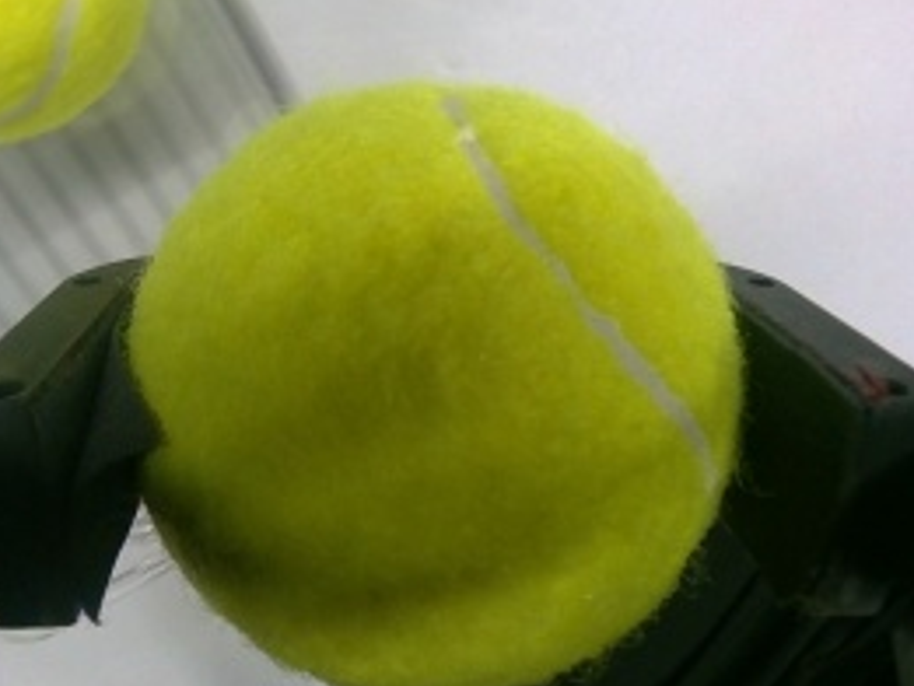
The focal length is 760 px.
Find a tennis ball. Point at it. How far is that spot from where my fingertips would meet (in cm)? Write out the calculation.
Where the fingertips would meet: at (415, 324), depth ≈ 10.8 cm
Tennis ball: at (435, 362), depth ≈ 6.8 cm
Ahead = object depth − fingertip depth = 6.8 − 10.8 = -4.0 cm
Right of the fingertips ≈ 0.0 cm
Down from the fingertips ≈ 0.5 cm
Total distance = √(ahead² + right² + down²) = √((-4.0)² + 0.0² + 0.5²) = 4.0 cm
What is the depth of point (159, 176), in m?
0.190
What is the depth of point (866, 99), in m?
0.215
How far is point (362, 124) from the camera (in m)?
0.075
